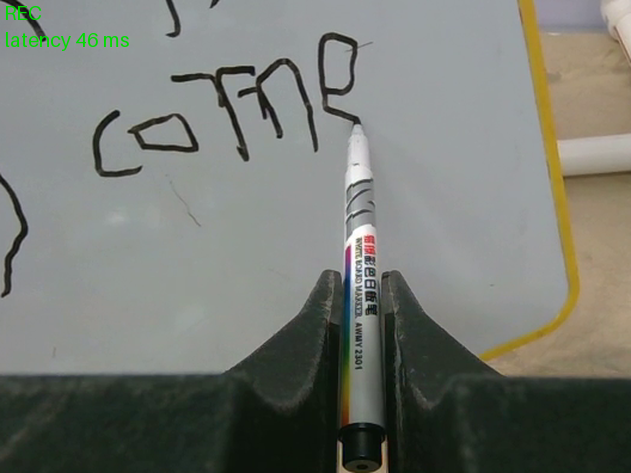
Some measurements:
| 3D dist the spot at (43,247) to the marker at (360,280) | 13.9 centimeters |
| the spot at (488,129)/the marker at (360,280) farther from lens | the spot at (488,129) |
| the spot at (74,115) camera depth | 19.1 centimeters |
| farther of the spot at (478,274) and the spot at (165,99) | the spot at (478,274) |
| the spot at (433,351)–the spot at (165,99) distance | 14.4 centimeters |
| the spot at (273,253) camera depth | 22.0 centimeters |
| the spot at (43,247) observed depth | 21.2 centimeters |
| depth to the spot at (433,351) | 8.7 centimeters |
